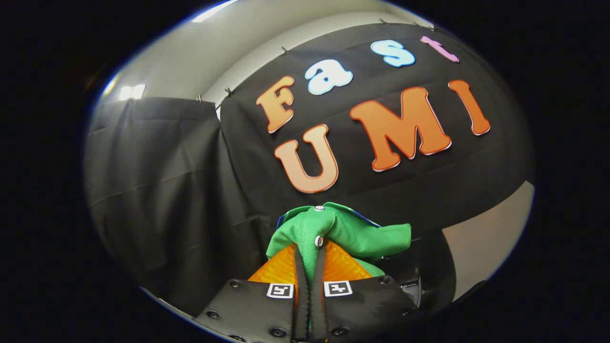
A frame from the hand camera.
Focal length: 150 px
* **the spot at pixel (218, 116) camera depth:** 101.6 cm.
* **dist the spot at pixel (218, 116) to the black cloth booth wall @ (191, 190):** 76.2 cm.
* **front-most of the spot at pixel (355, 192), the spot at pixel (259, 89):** The spot at pixel (355, 192).
